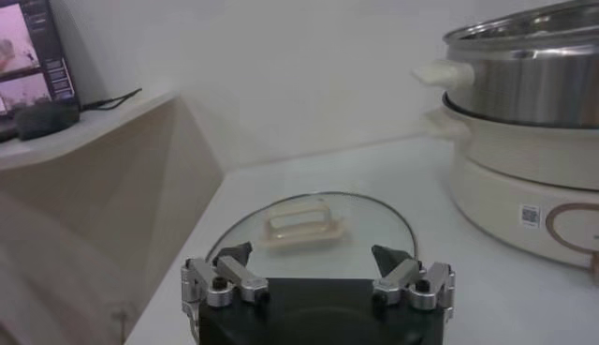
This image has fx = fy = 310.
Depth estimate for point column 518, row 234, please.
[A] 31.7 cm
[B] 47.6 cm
A
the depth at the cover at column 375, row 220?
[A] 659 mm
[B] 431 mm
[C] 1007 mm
B
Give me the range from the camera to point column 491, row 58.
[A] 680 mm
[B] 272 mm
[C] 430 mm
B
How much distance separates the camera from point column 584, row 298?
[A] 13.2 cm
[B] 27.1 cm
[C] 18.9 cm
B
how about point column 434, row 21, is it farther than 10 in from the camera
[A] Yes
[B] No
A
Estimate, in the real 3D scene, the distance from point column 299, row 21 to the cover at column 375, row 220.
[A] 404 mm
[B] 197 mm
A
